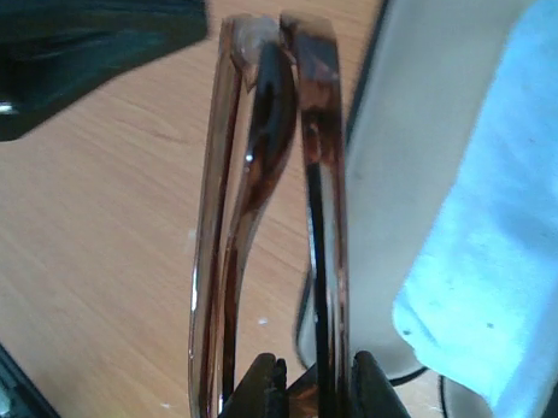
In this photo, of pixel column 542, row 60 and pixel column 141, row 125, the one closer to the camera is pixel column 542, row 60.
In this image, the depth of pixel column 503, row 168 is roughly 151 mm.
Of pixel column 415, row 329 and pixel column 526, row 129, the one nearer the lens is pixel column 526, row 129.
The z-distance from the camera to pixel column 148, row 222 is 308 mm.
